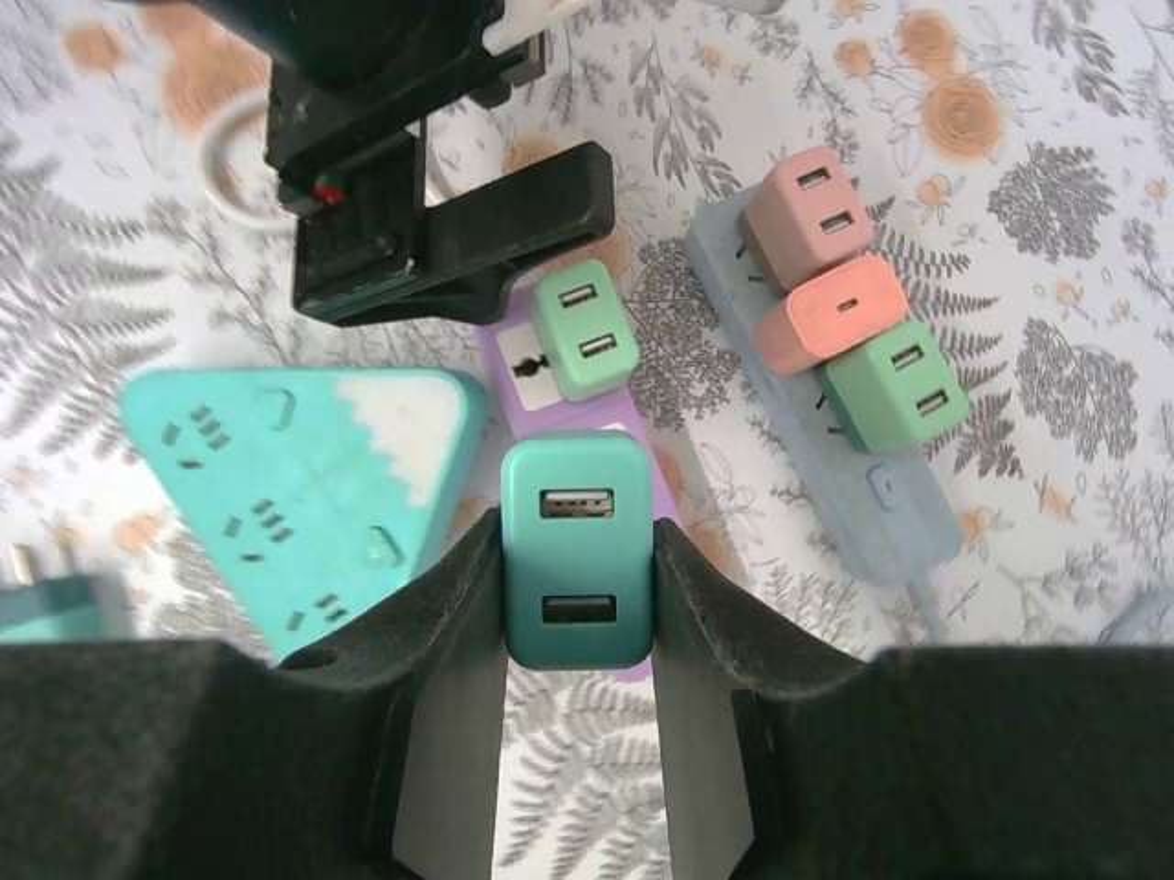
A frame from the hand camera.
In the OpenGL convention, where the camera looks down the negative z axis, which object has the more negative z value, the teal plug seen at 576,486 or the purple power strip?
The purple power strip.
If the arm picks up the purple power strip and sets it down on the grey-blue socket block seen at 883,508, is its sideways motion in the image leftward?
No.
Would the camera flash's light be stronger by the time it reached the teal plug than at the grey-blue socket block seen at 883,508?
Yes.
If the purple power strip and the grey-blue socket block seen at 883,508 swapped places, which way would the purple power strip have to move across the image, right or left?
Right.
